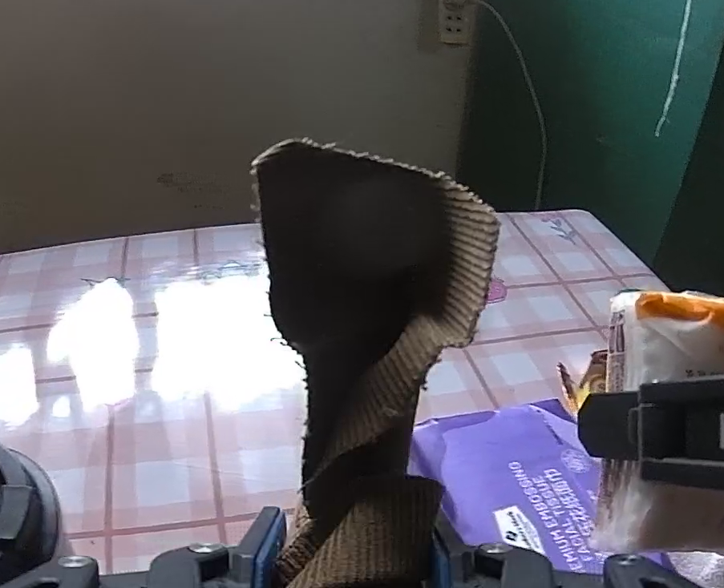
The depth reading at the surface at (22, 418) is 0.344 metres.
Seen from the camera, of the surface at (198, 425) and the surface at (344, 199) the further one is the surface at (198, 425).
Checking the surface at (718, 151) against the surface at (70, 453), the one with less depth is the surface at (70, 453).
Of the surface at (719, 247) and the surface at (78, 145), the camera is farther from the surface at (78, 145).
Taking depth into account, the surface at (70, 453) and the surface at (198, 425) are 0.084 metres apart.
